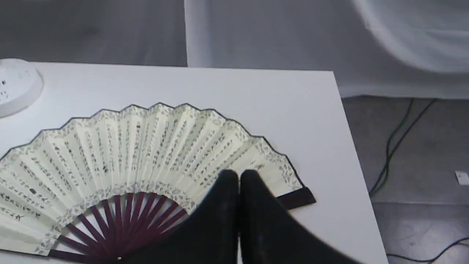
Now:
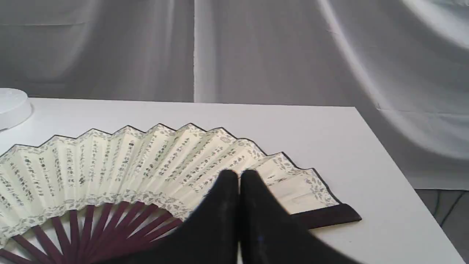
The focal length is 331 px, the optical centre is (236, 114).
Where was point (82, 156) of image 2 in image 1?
[99, 141]
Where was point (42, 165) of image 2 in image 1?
[69, 150]
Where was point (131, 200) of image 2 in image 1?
[146, 190]
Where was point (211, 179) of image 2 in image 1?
[206, 168]
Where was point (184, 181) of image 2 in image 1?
[185, 171]
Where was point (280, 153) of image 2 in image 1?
[261, 138]
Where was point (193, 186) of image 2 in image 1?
[192, 176]
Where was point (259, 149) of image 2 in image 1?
[245, 130]
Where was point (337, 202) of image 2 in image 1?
[301, 185]
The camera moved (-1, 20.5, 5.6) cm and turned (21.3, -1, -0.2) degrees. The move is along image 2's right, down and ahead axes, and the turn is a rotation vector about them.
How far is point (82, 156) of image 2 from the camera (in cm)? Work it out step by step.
In image 1: (99, 141)
Lens distortion: small
With the camera's turn undone = (99, 141) rotated by (-21.3, 1, 0.2) degrees = (91, 274)
Disparity in y = 274 - 156 = 118 px
Pixels from centre = 274 - 114 = 160 px
Depth = (focal length * move down - pixels from centre * move ahead) / disparity = (331 * 20.5 - 160 * 5.6) / 118 = (6785.5 - 896) / 118 = 5889.5 / 118 = 49.9 cm
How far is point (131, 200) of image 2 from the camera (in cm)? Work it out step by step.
In image 1: (146, 190)
Lens distortion: small
With the camera's turn undone = (146, 190) rotated by (-21.3, 1, 0.2) degrees = (136, 338)
Disparity in y = 338 - 200 = 138 px
Pixels from centre = 338 - 114 = 224 px
Depth = (focal length * move down - pixels from centre * move ahead) / disparity = (331 * 20.5 - 224 * 5.6) / 138 = (6785.5 - 1254.4) / 138 = 5531.1 / 138 = 40.1 cm
